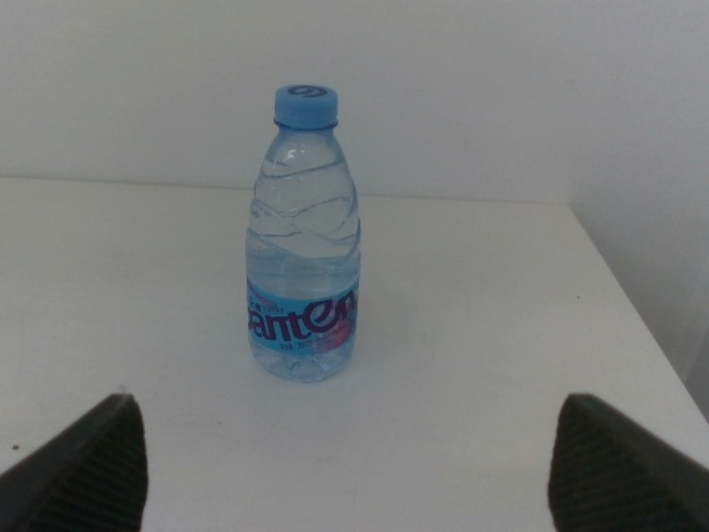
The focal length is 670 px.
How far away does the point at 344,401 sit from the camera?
1.249 feet

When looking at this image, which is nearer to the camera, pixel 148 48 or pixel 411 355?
pixel 411 355

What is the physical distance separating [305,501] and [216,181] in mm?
395

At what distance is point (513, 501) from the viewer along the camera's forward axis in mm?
328

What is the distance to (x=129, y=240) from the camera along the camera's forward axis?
0.529 meters

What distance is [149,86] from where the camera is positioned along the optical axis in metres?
0.594

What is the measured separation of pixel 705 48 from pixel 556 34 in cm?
12.3

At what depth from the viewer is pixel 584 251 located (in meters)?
0.572

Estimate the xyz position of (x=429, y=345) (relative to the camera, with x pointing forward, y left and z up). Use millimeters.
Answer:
(436, -48, -51)

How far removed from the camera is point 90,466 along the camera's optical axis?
9.1 cm

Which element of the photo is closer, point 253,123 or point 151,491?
point 151,491

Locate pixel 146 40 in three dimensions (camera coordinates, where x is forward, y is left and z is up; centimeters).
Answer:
(57.3, 18.0, 19.6)

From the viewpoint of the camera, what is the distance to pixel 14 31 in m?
0.568

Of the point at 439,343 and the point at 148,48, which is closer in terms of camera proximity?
the point at 439,343

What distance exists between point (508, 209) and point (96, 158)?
394mm

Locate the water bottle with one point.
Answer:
(303,244)

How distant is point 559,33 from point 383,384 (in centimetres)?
35.1

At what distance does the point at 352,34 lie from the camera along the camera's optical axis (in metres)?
0.571
